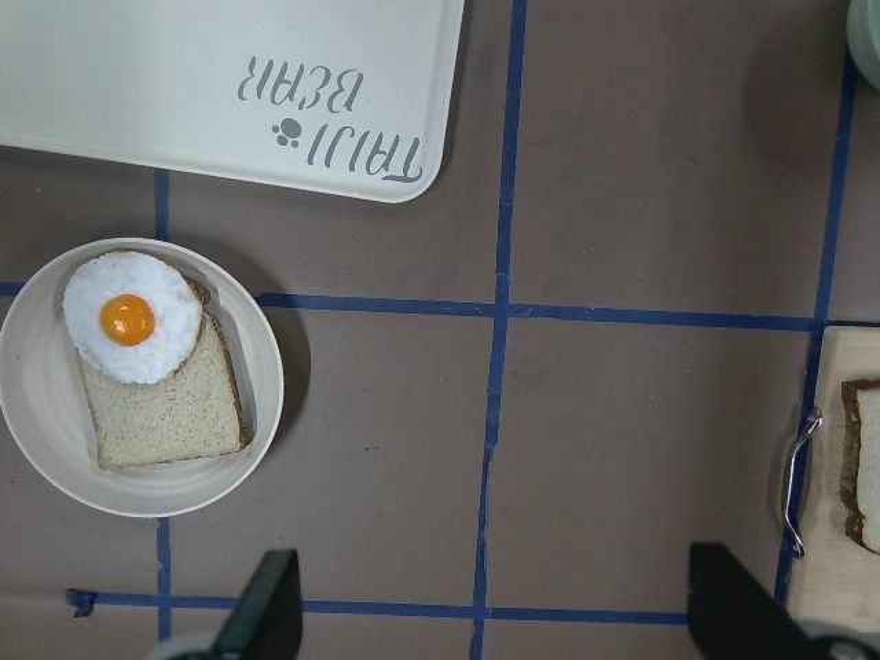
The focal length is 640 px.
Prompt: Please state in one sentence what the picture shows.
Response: The picture shows a gripper's view of a brown, blue-lined surface holding food items, a pale dish, a white tray and part of a wooden board.

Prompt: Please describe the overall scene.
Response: A brown surface is marked with a grid of blue lines. On the left, a round pale dish holds a slice of bread with a fried egg on it, and a white tray with grey printing lies above it. Part of a wooden board with a metal handle and another piece of bread is visible at the right edge, and two dark gripper fingers appear at the bottom.

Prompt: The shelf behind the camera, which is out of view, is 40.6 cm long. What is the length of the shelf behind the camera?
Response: The shelf behind the camera is 40.6 cm long.

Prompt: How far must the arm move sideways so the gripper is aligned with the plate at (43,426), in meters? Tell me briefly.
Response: Roughly 0.299 m left.

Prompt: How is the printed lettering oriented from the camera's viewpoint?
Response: Upside down

